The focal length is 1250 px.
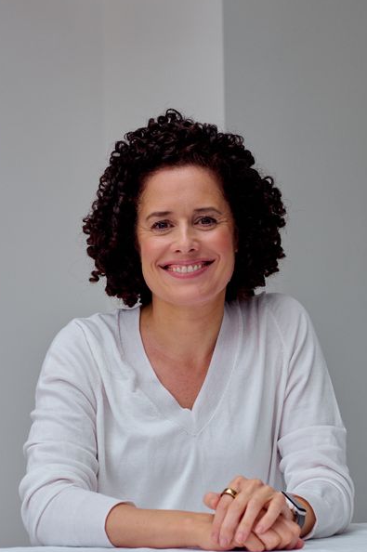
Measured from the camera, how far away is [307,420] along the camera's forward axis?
188 centimetres

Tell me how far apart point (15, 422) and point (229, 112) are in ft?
2.83

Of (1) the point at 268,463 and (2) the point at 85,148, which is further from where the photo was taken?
(2) the point at 85,148

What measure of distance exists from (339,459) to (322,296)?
38.4 inches

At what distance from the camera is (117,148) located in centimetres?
201

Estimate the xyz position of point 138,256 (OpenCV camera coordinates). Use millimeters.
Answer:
(-73, -33, 2026)

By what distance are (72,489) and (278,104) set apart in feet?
4.27

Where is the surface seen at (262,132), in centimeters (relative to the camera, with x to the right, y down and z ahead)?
(17, -31, 271)

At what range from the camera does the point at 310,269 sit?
2.76m

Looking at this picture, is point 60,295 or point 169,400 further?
point 60,295

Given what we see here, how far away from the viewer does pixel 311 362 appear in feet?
6.29

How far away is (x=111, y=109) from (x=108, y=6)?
0.26 meters

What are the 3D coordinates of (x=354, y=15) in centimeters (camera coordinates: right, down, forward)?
(39, -60, 285)

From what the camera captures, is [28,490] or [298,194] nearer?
[28,490]

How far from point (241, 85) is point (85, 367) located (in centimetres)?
102

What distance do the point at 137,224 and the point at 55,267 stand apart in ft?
3.19

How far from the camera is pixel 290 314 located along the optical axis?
1970mm

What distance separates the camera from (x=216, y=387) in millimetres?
1890

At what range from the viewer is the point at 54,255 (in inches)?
116

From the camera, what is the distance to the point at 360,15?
9.38 ft

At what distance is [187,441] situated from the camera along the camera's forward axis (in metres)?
1.85
